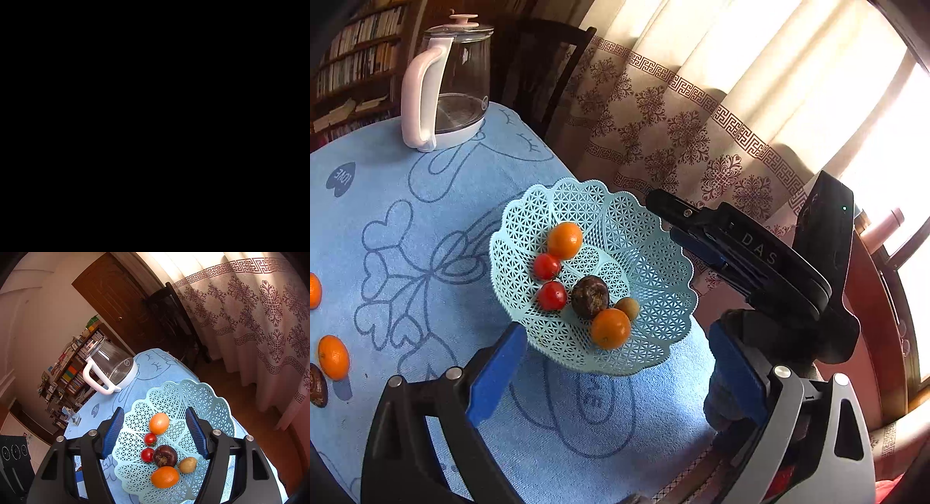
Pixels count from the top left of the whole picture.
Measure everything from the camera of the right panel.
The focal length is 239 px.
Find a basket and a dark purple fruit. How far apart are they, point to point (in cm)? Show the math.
Basket: at (651, 295), depth ≈ 27.6 cm
Dark purple fruit: at (590, 296), depth ≈ 22.1 cm
Gap across the image ≈ 6.6 cm
Depth gap = 27.6 − 22.1 = 5.5 cm
Straight-line distance = √(gap across the image² + depth gap²) = √(6.6² + 5.5²) = 8.6 cm
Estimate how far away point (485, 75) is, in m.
0.238
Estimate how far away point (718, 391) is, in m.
0.134
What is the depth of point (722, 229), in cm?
10.9
